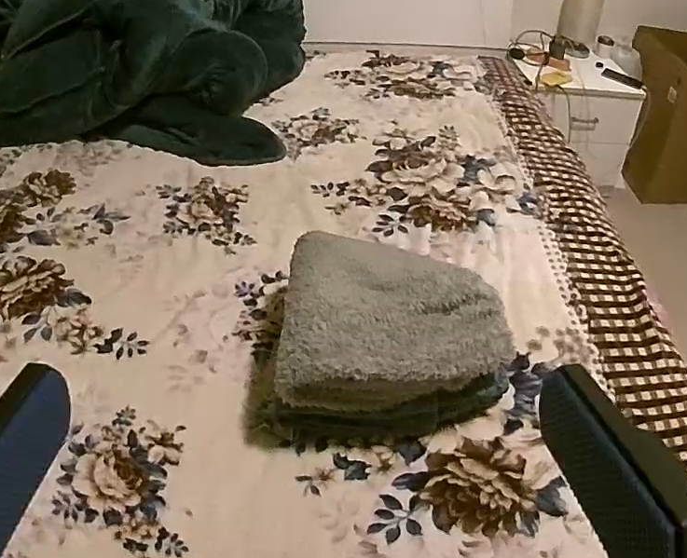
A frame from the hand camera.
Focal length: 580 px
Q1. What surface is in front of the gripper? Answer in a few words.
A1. A bed with a floral cover

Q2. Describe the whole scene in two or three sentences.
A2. A small stack of folded, fuzzy cloths with a grey one on top sits on a bed with a cream floral cover and a checkered edge. A rumpled dark green blanket or fabric lies at the upper left. To the right of the bed are a white nightstand with cables and small items on it, and a brown cardboard box.

Q3. How much distance separates the camera from pixel [80, 181]? (in feet)
A3. 4.0

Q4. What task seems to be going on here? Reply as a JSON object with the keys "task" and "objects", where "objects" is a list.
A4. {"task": "folding or stacking cloths on a bed", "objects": ["grey fuzzy cloth", "darker cloth underneath"]}

Q5. Which sits in front relative to the camera, the dark green blanket at [130, 52] or the floral-quilted bed at [130, 499]?
A5. floral-quilted bed

Q6. please estimate depth for the small nightstand at [586, 108]
(in feet)
A6. 5.9

